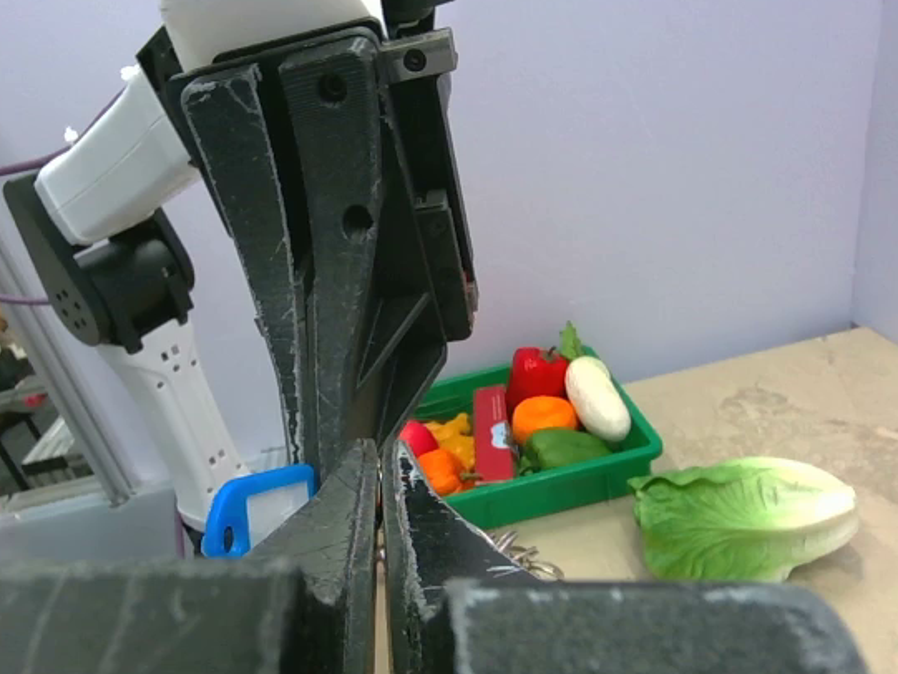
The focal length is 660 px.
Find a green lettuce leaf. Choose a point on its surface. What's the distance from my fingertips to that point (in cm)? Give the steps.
Where the fingertips would meet: pixel (380, 448), depth ~ 14.9 cm
Green lettuce leaf: pixel (747, 518), depth ~ 53.0 cm
Ahead = object depth - fingertip depth = 53.0 - 14.9 = 38.1 cm
Right of the fingertips ~ 29.7 cm
Down from the fingertips ~ 10.4 cm
Total distance = sqrt(ahead**2 + right**2 + down**2) = sqrt(38.1**2 + 29.7**2 + 10.4**2) = 49.4 cm
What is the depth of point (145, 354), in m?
0.503
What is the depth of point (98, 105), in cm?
71.4
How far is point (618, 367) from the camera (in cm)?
89.3
